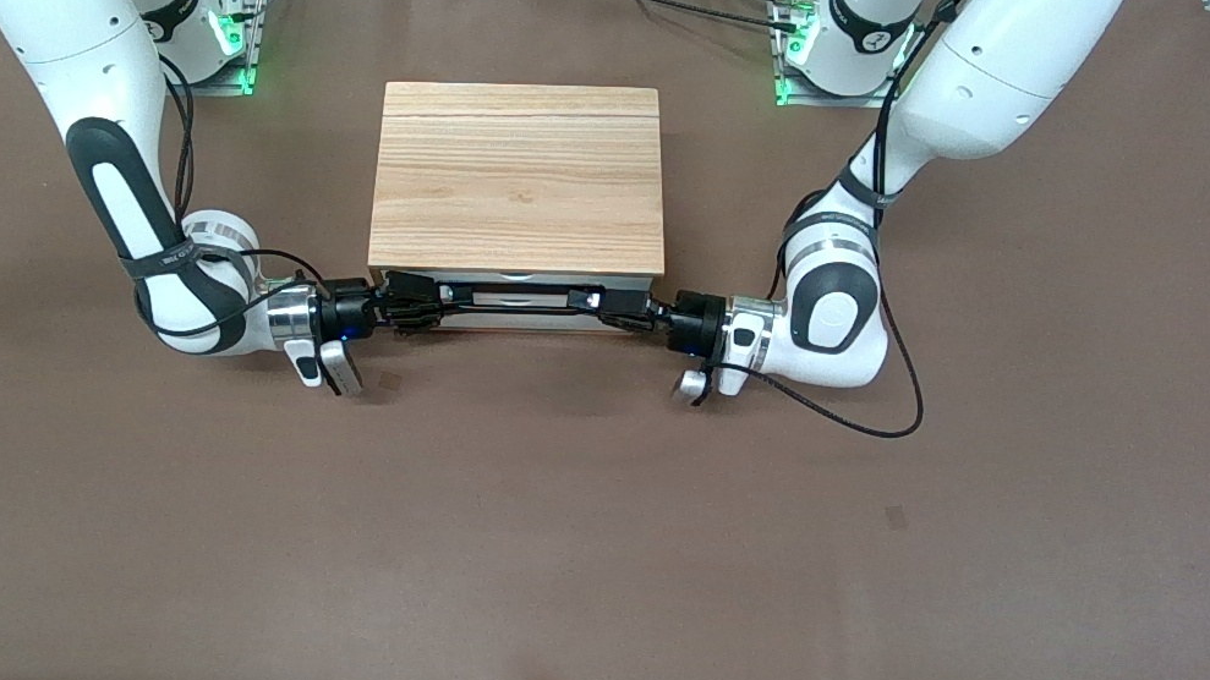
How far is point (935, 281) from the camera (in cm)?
115.6
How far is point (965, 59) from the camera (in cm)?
67.3
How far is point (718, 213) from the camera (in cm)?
119.5
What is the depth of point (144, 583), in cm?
102.2
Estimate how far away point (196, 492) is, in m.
1.061
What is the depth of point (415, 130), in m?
0.988
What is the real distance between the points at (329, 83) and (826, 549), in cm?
100.7
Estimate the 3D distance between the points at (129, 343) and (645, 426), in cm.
73.4
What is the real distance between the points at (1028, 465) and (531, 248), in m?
0.735
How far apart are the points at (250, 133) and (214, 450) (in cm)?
50.0
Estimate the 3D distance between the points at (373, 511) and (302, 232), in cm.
43.3
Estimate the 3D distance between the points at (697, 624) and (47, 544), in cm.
84.5
